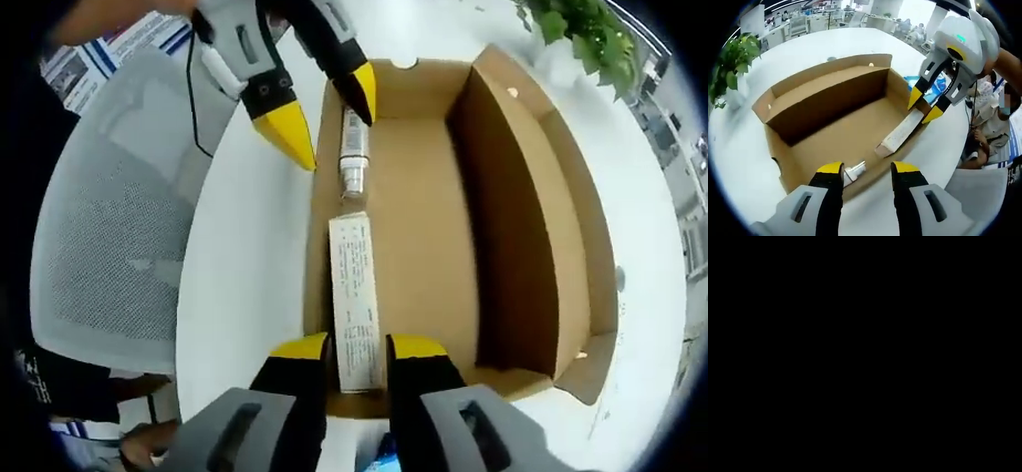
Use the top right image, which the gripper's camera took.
(1) is the open brown cardboard shoe box at x=855, y=123 closer than 160 millimetres to the camera
Write 1 for yes and 0 for no.
Solution: 0
(2) Give me the depth of the white tube at x=855, y=172.
Solution: Approximately 162 millimetres.
(3) Compute the depth of pixel x=824, y=175 in camera coordinates.
Solution: Depth: 74 millimetres.
(4) Which has more distance from the camera: pixel x=921, y=135 or pixel x=902, y=45?
Solution: Pixel x=902, y=45 is farther.
(5) Which lies at a shorter distance from the camera: pixel x=903, y=185 or pixel x=806, y=157?
Solution: Pretty sure it's pixel x=903, y=185.
(6) I'd like the distance from the camera to pixel x=938, y=134.
Solution: Approximately 274 millimetres.
(7) What's the z-distance of pixel x=905, y=76 from the camera?
Solution: That's 387 millimetres.
